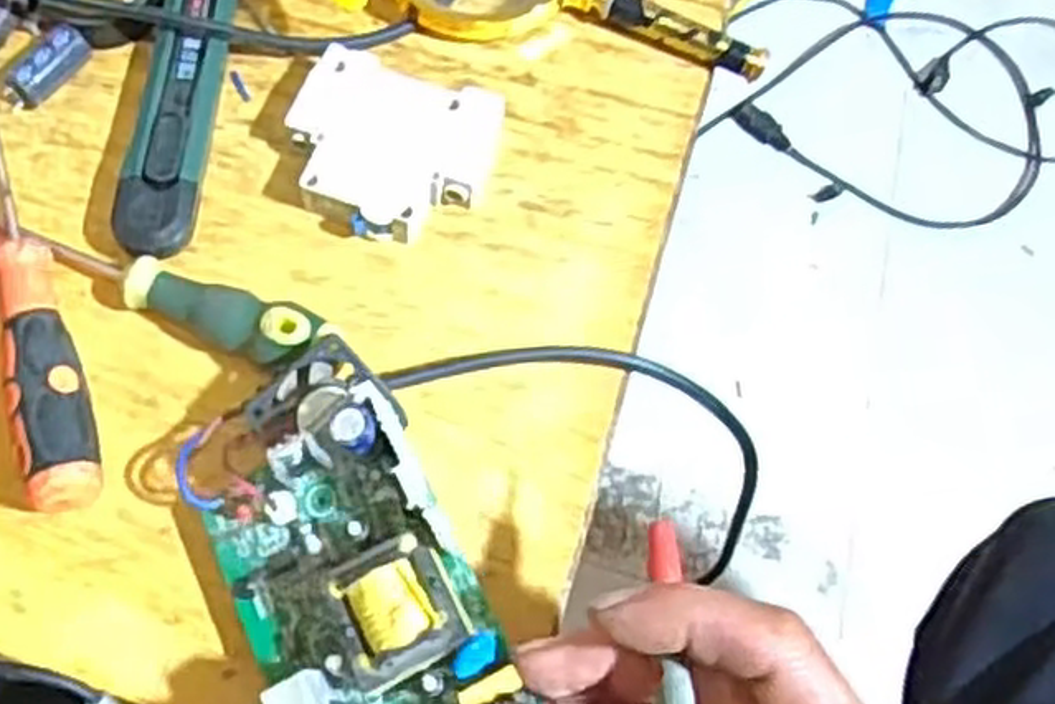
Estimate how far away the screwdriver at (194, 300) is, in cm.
39.9
